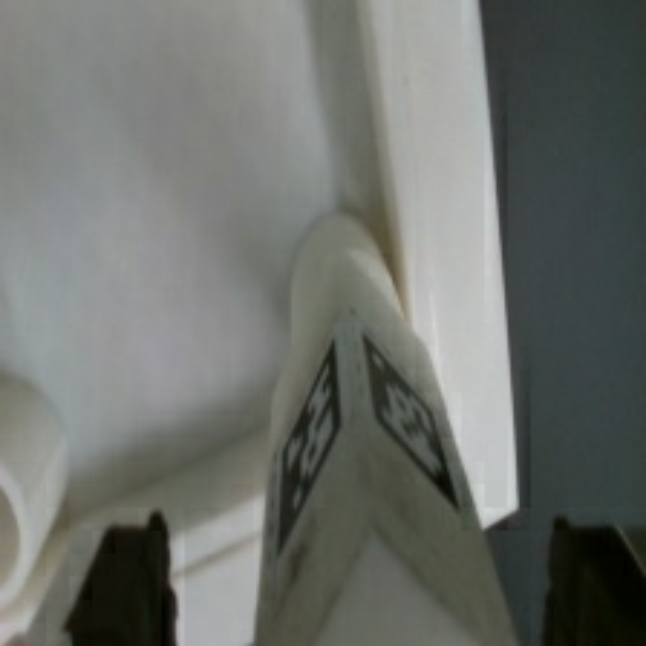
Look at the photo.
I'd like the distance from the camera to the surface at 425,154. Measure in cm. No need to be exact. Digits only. 12
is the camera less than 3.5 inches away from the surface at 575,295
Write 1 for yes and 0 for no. 0
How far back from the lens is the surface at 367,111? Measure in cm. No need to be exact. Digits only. 15
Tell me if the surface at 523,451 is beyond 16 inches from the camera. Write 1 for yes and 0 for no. 0
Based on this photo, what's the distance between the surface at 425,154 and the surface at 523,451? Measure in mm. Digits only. 91
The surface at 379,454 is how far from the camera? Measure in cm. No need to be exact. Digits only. 7
